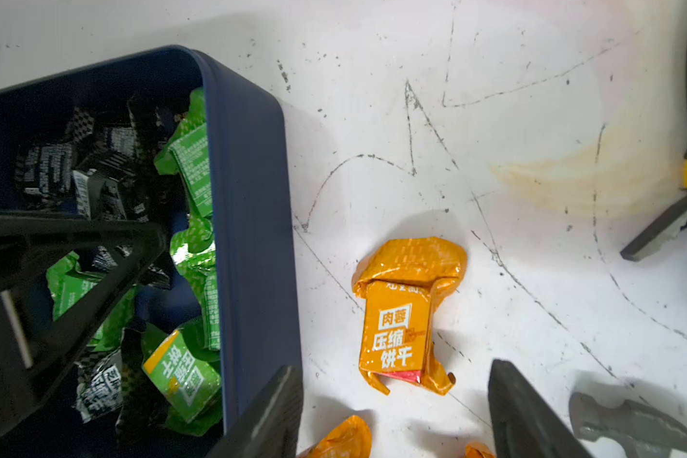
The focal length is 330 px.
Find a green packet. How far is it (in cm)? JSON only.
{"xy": [185, 378], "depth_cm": 18.3}
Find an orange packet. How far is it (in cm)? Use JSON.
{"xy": [411, 273], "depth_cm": 16.6}
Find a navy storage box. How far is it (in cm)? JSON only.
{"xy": [56, 450], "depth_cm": 18.3}
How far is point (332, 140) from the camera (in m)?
0.194
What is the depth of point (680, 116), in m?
0.156
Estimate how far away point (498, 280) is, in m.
0.170
